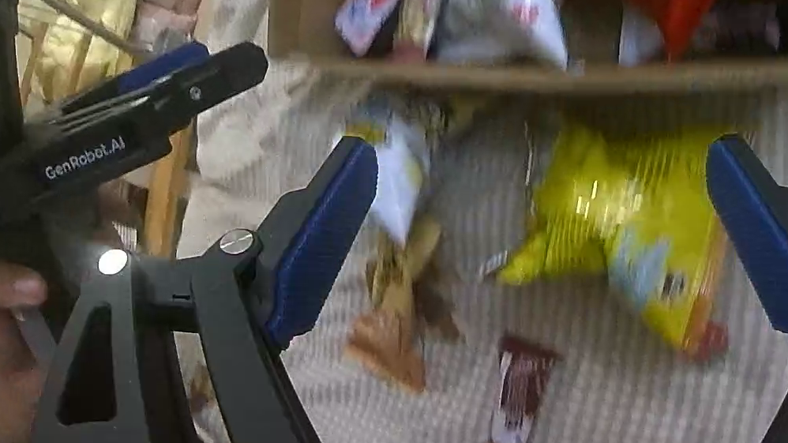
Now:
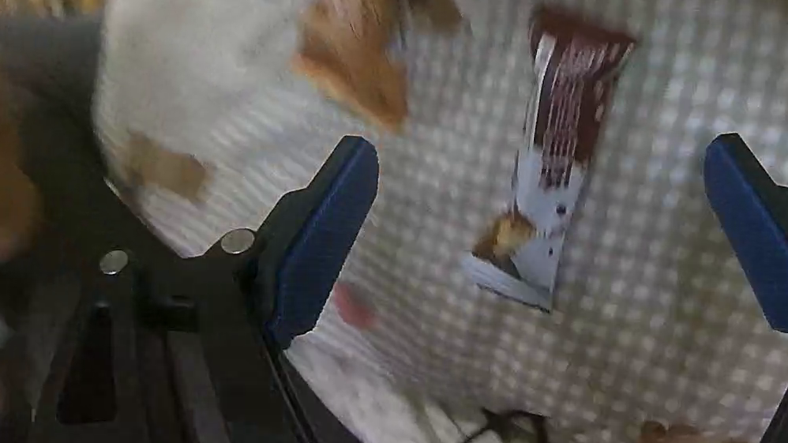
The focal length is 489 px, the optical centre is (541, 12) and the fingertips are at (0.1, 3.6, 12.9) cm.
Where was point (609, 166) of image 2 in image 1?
[546, 418]
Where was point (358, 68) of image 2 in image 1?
[393, 356]
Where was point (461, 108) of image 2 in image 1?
[459, 384]
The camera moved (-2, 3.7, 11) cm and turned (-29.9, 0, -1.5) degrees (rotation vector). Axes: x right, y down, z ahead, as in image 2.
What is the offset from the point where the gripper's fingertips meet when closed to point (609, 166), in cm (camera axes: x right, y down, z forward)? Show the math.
Same point in image 1: (546, 418)
Lens distortion: too large to triangulate
Depth by eye ≈ 12.7 cm
Right of the camera ≈ 1.9 cm
Down from the camera ≈ 4.2 cm
From the fingertips = (right, down, depth) - fingertips = (1.9, 4.2, 12.7) - (0.1, 3.6, 12.9) = (1.8, 0.6, -0.2) cm
Between the fingers? yes
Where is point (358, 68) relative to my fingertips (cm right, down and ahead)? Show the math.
Same point in image 1: (393, 356)
Lens distortion: too large to triangulate
Depth by eye ≈ 15.3 cm
Right of the camera ≈ -6.0 cm
Down from the camera ≈ 1.9 cm
From the fingertips = (right, down, depth) - fingertips = (-6.0, 1.9, 15.3) - (0.1, 3.6, 12.9) = (-6.1, -1.7, 2.4) cm
Between the fingers? no
